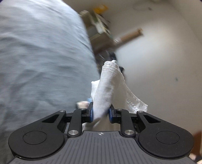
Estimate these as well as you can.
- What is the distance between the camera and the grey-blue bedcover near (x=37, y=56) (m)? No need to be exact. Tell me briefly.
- 0.4 m or so.
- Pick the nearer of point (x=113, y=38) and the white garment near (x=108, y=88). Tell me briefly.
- The white garment near (x=108, y=88), by the look of it.
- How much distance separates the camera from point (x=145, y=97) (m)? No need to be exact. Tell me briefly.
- Roughly 1.6 m.
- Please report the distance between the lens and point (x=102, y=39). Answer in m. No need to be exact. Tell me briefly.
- Looks like 1.7 m.
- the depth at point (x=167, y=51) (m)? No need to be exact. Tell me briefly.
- Depth: 1.4 m.
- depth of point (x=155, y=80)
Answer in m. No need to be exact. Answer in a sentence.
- Its depth is about 1.5 m.
